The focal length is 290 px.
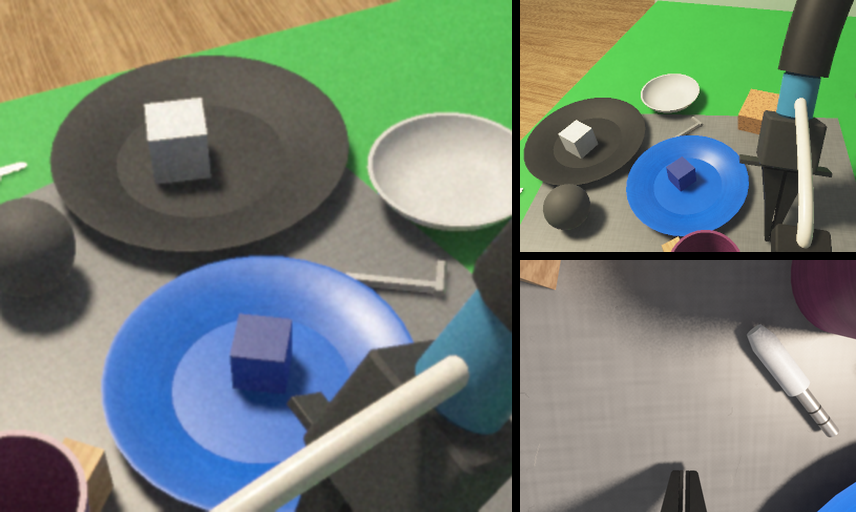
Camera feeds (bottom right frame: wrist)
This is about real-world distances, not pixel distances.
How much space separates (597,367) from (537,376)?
2.4 cm

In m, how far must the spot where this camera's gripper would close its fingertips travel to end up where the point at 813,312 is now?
0.086

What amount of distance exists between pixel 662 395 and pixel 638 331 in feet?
0.096

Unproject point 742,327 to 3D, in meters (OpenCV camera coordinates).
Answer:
(0.024, -0.025, 0.127)

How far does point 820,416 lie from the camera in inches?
5.17

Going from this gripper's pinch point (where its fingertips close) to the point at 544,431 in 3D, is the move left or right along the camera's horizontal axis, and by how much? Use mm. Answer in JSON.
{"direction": "left", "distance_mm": 60}

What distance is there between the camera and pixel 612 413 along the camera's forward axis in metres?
0.127

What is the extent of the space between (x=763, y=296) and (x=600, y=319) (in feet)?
0.227

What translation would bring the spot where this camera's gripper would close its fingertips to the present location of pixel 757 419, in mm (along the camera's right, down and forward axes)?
(34, -23, 7)

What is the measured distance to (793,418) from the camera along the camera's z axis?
13.9 centimetres

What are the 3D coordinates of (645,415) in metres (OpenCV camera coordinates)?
(-0.019, 0.013, 0.129)

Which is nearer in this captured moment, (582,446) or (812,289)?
(812,289)

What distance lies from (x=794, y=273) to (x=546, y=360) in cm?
10.8

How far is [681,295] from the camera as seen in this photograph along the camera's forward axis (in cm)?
12.0

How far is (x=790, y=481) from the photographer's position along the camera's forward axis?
147mm

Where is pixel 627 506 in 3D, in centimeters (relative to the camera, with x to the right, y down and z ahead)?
(-2.8, 5.7, 13.7)

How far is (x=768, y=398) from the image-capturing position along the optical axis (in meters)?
0.135

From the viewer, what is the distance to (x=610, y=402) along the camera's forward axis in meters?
0.126

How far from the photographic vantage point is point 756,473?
0.143 meters

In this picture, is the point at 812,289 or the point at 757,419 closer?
the point at 812,289

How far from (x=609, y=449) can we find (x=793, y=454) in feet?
0.289
